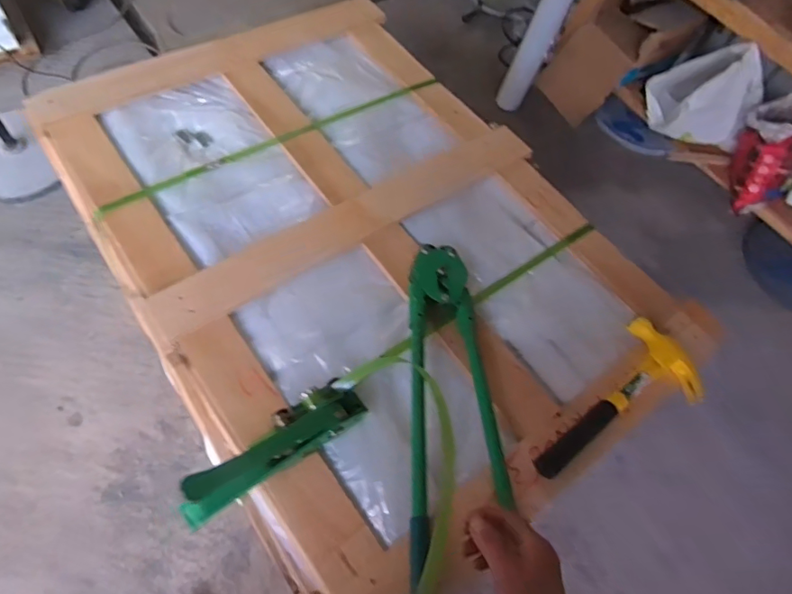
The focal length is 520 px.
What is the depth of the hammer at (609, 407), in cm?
75.8
